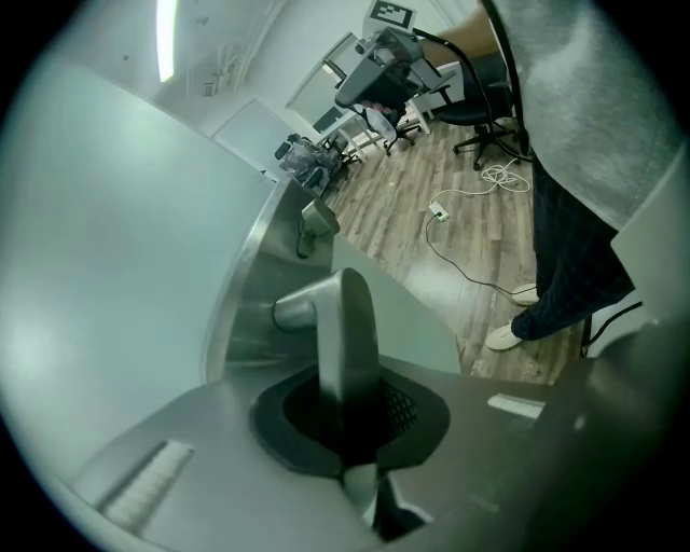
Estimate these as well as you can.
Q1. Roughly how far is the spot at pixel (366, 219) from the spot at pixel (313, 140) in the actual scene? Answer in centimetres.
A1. 253.8 cm

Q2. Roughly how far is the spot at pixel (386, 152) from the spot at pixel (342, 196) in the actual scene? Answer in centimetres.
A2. 87.2 cm

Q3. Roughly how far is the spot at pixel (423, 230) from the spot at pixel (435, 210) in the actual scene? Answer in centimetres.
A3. 17.2 cm

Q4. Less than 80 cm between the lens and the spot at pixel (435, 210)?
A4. no

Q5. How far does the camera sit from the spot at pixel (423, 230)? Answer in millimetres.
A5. 1120 mm

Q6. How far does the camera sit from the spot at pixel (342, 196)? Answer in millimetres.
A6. 2244 mm

